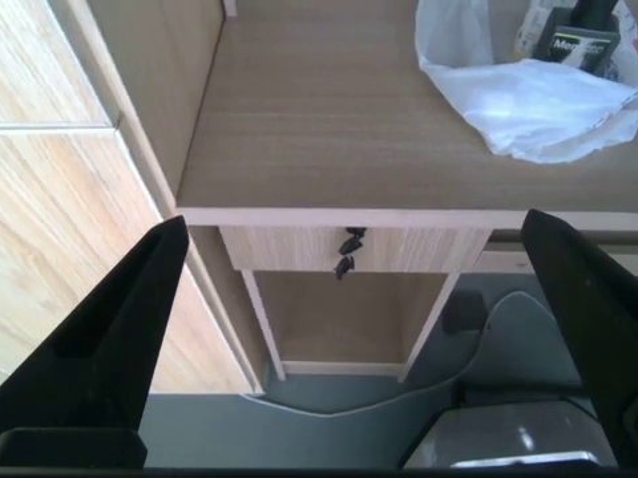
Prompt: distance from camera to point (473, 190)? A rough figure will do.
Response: I'd estimate 42 cm.

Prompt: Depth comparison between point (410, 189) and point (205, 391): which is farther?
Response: Point (205, 391), I'd say.

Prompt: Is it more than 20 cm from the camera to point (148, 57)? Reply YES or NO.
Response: YES

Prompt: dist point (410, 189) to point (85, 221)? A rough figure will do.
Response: That's roughly 30 cm.

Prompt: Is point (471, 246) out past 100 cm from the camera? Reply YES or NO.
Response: NO

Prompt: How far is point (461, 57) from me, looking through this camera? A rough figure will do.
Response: 50 cm.

